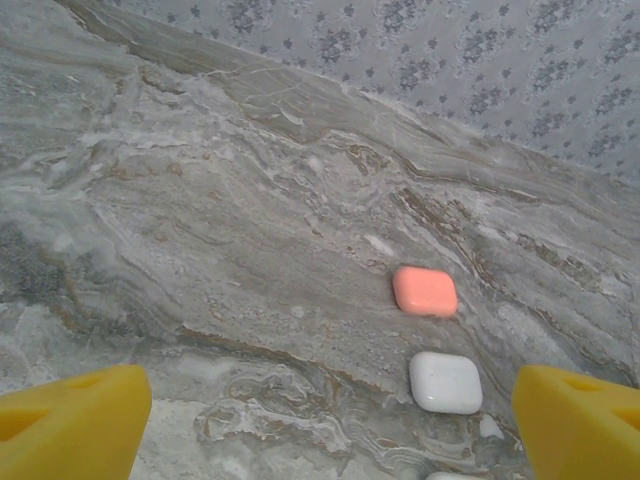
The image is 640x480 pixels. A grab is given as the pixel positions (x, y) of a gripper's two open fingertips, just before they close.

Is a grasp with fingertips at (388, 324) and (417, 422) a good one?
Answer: No

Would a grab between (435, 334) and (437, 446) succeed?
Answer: Yes

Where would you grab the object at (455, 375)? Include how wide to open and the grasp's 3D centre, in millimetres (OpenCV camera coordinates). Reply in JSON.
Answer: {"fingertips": [[435, 347], [446, 429]], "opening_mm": 64, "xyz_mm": [97, 116, 310]}

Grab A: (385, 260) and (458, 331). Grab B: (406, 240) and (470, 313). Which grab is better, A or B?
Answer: A

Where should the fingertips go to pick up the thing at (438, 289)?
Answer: [[414, 265], [425, 328]]

